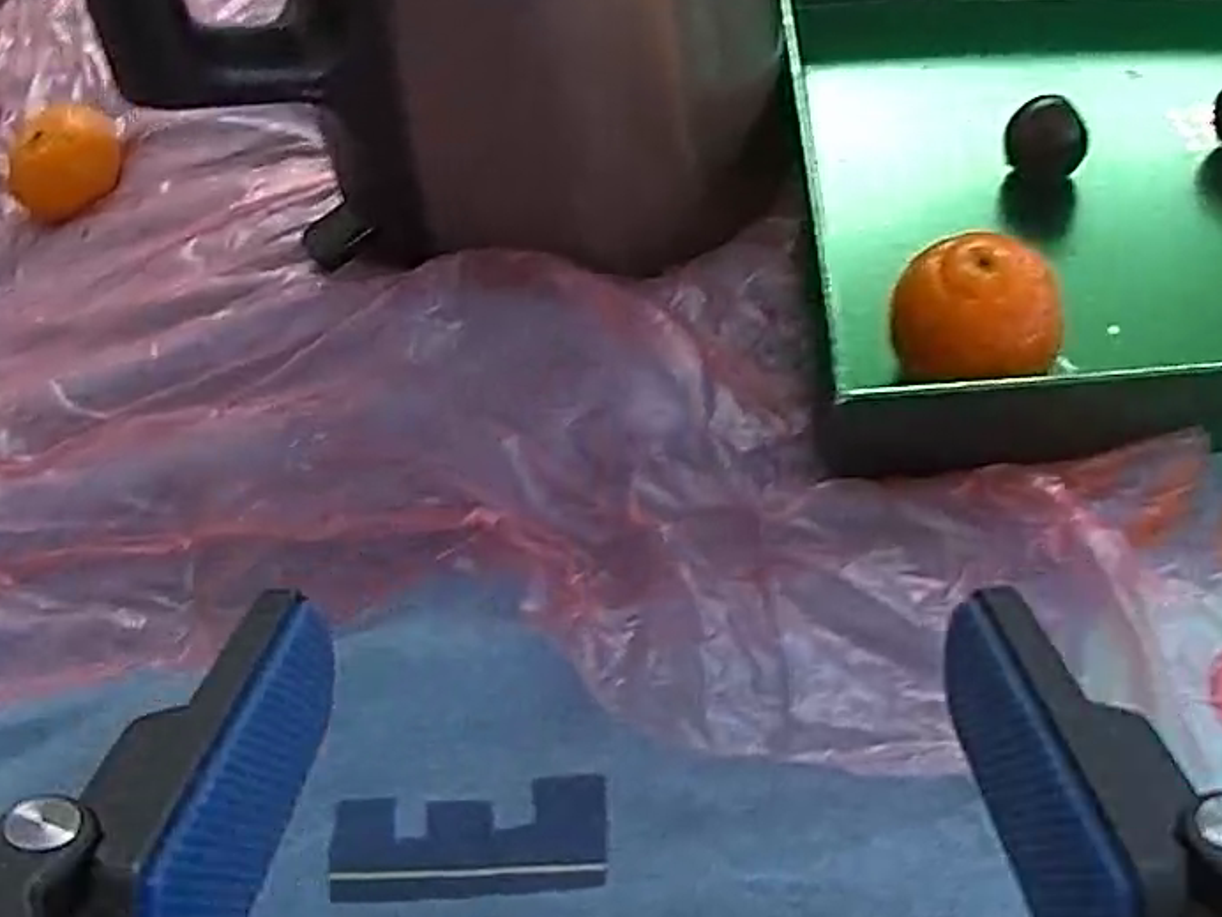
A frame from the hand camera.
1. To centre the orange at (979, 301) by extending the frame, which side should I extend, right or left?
Right
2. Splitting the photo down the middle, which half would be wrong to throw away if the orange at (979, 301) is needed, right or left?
Right
